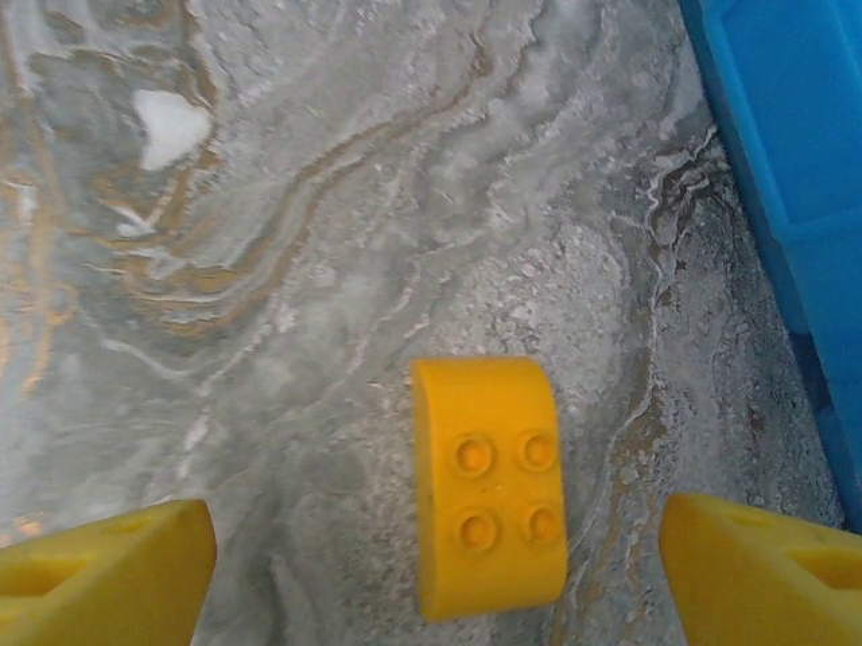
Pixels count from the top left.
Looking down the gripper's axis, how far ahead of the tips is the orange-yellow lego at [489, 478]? About 23 mm
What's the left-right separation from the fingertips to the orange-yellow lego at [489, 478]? Right by 12 mm
